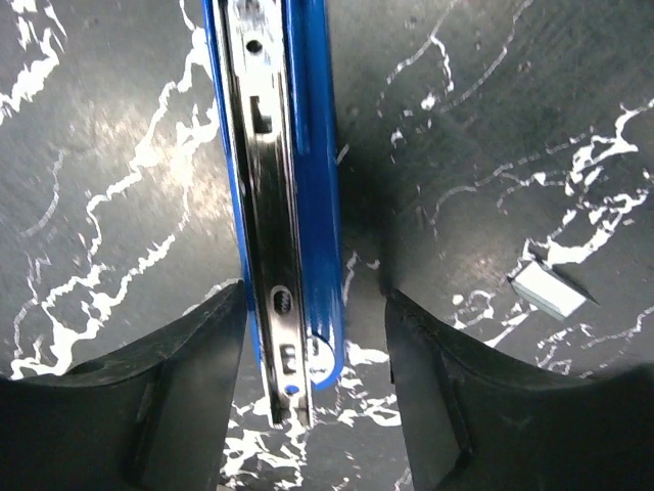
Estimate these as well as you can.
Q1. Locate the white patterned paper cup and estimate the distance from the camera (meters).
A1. can't see any white patterned paper cup

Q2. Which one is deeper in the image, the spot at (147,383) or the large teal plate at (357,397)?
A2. no large teal plate in this image

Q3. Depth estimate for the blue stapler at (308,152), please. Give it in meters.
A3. around 0.122 metres

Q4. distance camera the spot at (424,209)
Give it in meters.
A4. around 0.136 metres

